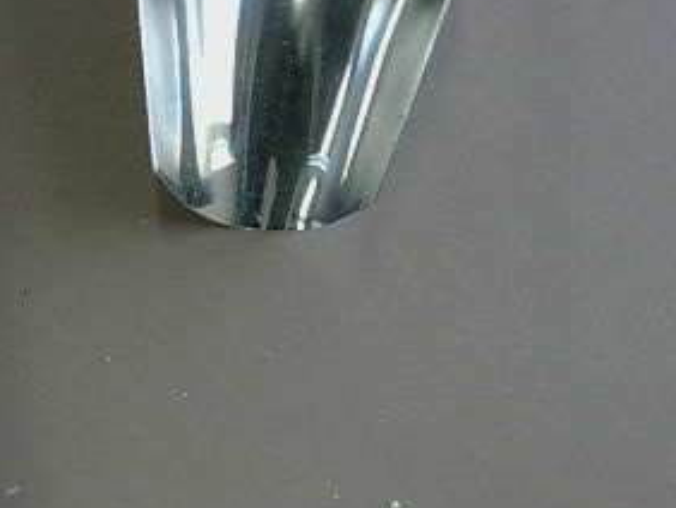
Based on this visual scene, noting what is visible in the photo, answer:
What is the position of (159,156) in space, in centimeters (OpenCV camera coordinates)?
(-5.3, -2.9, 33.0)

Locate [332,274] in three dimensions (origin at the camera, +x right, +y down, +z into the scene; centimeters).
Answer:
(-0.2, 0.7, 35.4)

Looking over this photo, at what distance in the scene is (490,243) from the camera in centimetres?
36.2

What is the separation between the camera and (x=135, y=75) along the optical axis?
13.68 inches

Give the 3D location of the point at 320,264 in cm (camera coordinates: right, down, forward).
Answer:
(-0.6, 0.3, 35.4)

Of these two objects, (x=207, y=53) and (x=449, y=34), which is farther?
(x=449, y=34)

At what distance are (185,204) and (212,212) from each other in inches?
0.45

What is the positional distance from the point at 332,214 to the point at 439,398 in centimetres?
7.0

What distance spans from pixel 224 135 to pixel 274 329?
0.064 m

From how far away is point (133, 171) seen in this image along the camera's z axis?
13.64 inches

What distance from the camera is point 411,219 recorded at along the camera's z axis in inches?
14.10

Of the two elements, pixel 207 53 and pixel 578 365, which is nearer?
pixel 207 53

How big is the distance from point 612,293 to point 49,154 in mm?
185

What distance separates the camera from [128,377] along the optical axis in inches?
13.57

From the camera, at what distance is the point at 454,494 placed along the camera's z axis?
1.175ft

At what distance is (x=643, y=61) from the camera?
0.369 meters

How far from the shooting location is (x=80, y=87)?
0.345m

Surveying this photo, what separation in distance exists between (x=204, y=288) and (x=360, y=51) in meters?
0.087

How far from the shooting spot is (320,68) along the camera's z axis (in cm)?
33.6

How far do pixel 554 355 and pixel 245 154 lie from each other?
119 mm
